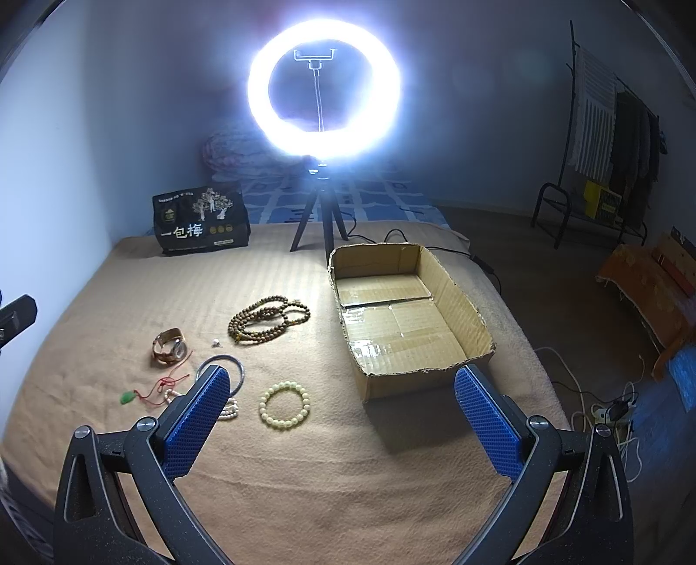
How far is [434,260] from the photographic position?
1.353 feet

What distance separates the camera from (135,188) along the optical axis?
2.096 ft

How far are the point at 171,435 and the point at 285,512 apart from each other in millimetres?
205

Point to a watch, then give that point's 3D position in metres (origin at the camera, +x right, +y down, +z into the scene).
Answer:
(168, 347), at (-0.261, 0.088, 0.335)

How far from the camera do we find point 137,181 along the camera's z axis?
2.105ft

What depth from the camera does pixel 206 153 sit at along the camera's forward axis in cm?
100.6

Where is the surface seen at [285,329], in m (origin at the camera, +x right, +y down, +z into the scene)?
(-0.083, 0.058, 0.375)

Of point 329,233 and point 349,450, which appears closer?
point 349,450

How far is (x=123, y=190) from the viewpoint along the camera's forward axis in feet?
1.899

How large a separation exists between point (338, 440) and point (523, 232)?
70.46 inches

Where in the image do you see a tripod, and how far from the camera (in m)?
[325,210], 0.477 m

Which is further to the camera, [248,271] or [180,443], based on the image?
[248,271]

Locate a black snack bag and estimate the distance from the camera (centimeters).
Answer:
(200, 222), 52.9 centimeters

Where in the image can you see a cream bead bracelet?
(285, 402)

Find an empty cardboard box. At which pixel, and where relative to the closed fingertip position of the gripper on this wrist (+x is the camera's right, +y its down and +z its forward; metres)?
(405,313), offset (0.093, 0.001, 0.266)

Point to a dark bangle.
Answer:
(241, 369)

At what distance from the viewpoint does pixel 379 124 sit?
1.225 ft

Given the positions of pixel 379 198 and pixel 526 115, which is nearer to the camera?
pixel 379 198

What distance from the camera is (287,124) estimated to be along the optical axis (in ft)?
1.287

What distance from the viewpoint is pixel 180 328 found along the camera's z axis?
36.7 centimetres

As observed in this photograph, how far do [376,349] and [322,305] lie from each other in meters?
0.121

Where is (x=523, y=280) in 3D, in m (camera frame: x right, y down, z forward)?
(0.844, -0.040, 1.043)

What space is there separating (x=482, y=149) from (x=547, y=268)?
2.928ft
